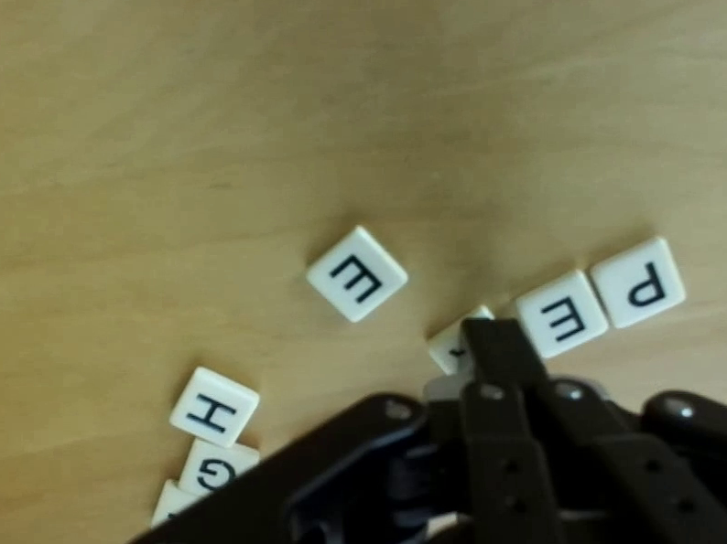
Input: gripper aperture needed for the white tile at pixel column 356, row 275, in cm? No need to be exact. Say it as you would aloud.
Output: two centimetres
